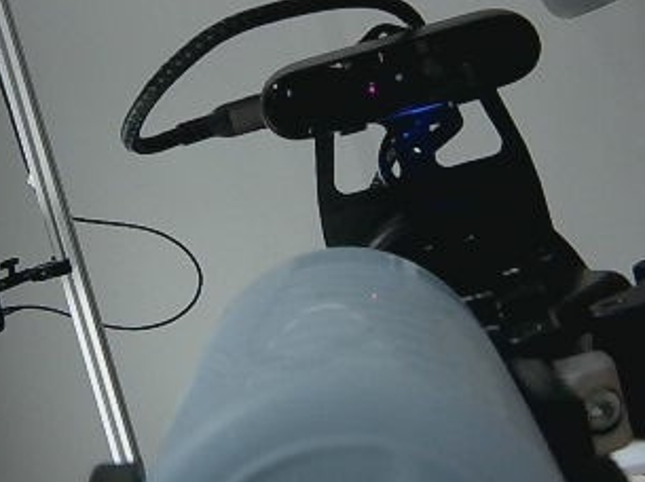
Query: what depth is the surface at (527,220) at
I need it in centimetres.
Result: about 28.6 cm
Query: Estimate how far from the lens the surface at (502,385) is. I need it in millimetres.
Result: about 148 mm
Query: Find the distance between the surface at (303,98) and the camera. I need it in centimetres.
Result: about 30.8 cm
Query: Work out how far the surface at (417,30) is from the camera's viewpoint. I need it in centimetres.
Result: about 30.3 cm
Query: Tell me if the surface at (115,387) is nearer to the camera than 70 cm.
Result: no
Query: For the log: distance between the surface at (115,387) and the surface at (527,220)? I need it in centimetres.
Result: about 121.3 cm
